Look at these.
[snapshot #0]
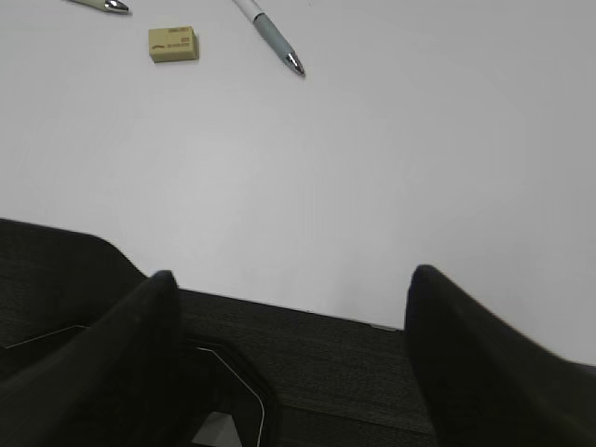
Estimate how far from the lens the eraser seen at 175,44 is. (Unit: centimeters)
32.8 centimeters
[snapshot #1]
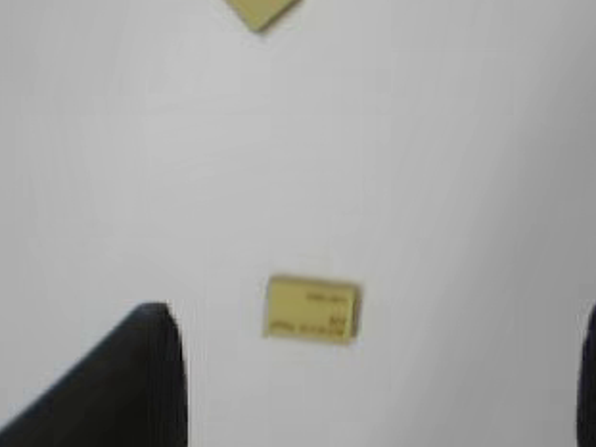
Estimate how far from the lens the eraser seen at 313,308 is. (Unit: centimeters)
34.1 centimeters
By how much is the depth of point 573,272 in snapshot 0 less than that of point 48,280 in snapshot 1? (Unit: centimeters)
6.6 centimeters
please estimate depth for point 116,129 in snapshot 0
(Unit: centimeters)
32.4 centimeters
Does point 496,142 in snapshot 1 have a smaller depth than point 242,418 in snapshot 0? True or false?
true
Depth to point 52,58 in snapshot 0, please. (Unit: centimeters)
33.7 centimeters
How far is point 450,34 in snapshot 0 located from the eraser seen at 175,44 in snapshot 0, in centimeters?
20.1 centimeters
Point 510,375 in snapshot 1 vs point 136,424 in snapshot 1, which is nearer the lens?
point 136,424 in snapshot 1
